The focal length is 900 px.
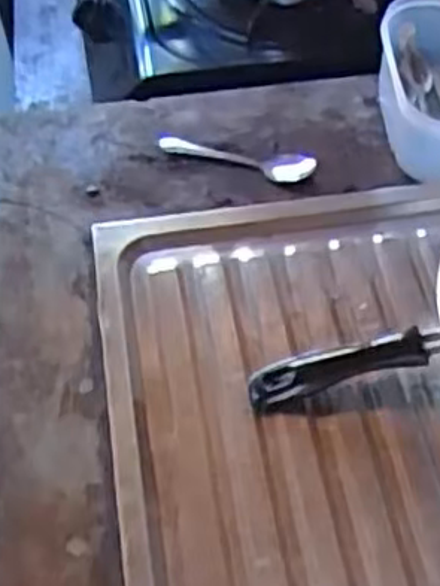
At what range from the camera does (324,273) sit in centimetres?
72.9

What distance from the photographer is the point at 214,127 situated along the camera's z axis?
821 mm

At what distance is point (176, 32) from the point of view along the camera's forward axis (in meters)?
1.012

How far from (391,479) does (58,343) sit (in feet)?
0.853

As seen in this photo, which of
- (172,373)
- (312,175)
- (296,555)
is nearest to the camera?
(296,555)

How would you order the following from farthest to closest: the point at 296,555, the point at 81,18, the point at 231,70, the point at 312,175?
the point at 81,18 > the point at 231,70 > the point at 312,175 > the point at 296,555

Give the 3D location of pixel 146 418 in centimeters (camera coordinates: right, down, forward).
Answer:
(-5.1, 8.7, 65.8)

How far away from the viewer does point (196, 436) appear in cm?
64.7

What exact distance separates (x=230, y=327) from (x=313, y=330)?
65 millimetres

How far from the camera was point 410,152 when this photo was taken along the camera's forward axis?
0.753 m

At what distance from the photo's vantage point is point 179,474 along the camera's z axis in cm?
62.8

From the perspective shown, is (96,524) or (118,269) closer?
(96,524)

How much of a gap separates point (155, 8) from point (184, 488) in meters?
0.716

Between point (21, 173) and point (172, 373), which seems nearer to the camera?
point (172, 373)

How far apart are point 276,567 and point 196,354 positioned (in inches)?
6.63

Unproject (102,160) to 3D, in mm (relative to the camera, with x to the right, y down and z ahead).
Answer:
(-104, -118, 797)

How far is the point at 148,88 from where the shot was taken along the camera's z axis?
853mm

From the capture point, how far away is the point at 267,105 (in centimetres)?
83.0

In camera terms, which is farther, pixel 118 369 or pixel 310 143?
pixel 310 143

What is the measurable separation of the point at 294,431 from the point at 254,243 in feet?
0.529

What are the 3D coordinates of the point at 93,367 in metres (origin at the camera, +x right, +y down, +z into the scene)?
(-0.092, 0.053, 0.677)

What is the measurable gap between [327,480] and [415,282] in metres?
0.183

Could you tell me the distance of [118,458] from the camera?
0.629 metres
